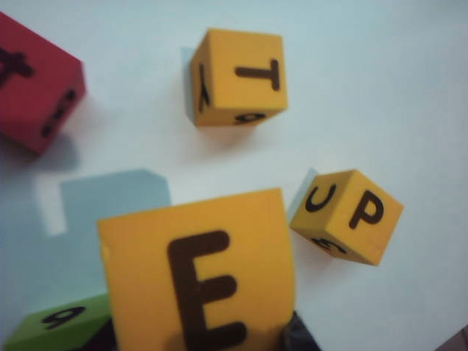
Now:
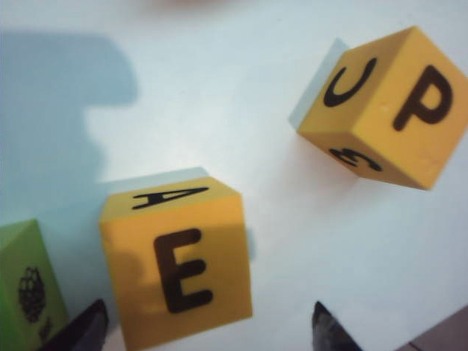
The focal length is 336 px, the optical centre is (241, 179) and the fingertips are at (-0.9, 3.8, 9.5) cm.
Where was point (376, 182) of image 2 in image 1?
[343, 261]
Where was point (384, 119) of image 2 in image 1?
[344, 222]
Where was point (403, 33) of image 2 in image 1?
[349, 173]
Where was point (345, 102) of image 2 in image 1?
[319, 210]
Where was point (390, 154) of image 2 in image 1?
[350, 243]
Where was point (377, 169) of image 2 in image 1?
[343, 252]
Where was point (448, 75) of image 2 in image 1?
[378, 195]
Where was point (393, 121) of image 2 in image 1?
[349, 223]
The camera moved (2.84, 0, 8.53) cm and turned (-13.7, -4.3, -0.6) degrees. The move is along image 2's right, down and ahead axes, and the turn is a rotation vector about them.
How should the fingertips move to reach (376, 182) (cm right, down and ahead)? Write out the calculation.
Match in image 1: (343, 261)
Lens distortion: small
With the camera's turn undone = (343, 261) rotated by (13.7, 4.3, 0.6) degrees = (367, 181)
Shift in x = 367 - 376 = -9 px, too small to triangulate
Depth ~ 20.1 cm
Right of the camera = (x - centre x) * depth / focal length = (376 - 241) * 20.1 / 336 = 8.1 cm
Down from the camera = (y - centre y) * depth / focal length = (182 - 179) * 20.1 / 336 = 0.2 cm
Offset = (right, down, depth) - fingertips = (8.1, 0.2, 20.1) - (-0.9, 3.8, 9.5) = (9.0, -3.6, 10.6) cm
Between the fingers? no
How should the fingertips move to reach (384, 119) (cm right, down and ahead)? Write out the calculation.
Match in image 1: (344, 222)
Lens distortion: small
With the camera's turn undone = (344, 222) rotated by (13.7, 4.3, 0.6) degrees = (372, 143)
Shift in y = 143 - 119 = 24 px
Pixels from centre = 143 - 179 = -36 px
Depth = (focal length * move down - pixels from centre * move ahead) / shift = (336 * 0 - (-36) * 8.53) / 24 = (0 - (-307.08)) / 24 = 307.08 / 24 = 12.8 cm
Right of the camera = (x - centre x) * depth / focal length = (384 - 241) * 12.8 / 336 = 5.4 cm
Down from the camera = (y - centre y) * depth / focal length = (119 - 179) * 12.8 / 336 = -2.3 cm
Offset = (right, down, depth) - fingertips = (5.4, -2.3, 12.8) - (-0.9, 3.8, 9.5) = (6.3, -6.1, 3.3) cm
Between the fingers? no
